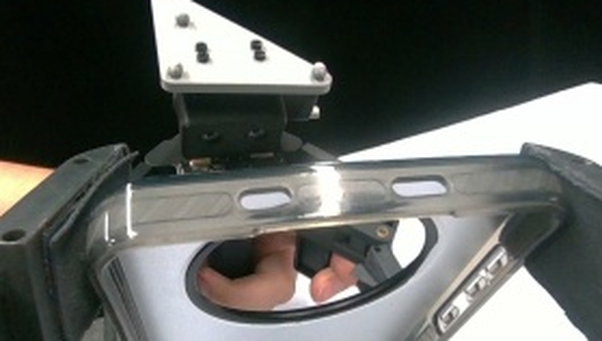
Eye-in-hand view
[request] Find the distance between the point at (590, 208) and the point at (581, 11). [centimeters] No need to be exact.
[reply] 142
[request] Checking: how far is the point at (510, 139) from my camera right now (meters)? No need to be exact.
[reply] 0.46
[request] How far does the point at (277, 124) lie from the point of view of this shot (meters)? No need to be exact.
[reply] 0.18
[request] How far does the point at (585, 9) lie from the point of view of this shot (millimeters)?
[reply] 1245
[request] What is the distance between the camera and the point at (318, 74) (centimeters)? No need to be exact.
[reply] 17
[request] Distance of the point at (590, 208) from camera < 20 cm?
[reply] yes
